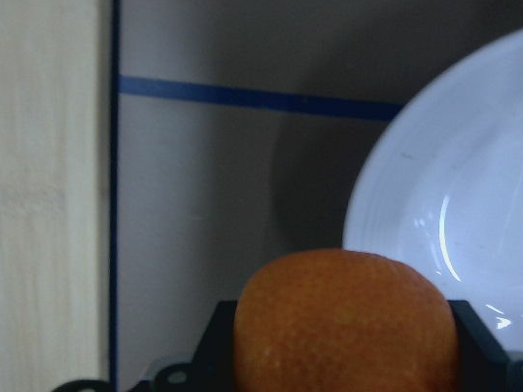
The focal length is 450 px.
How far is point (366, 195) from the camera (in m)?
0.22
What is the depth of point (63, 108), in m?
0.23
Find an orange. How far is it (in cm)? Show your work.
Position in the image: (331, 319)
Edges: (234, 320), (453, 320)
Size in the image = 453 - 234 = 219 px
Actual size ≈ 6.7 cm
Distance from the camera = focal length * actual size / size in the image = 450 * 6.7 / 219 = 13.8 cm
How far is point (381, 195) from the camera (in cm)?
22.5
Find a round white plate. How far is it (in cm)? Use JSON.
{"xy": [483, 190], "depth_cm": 23.6}
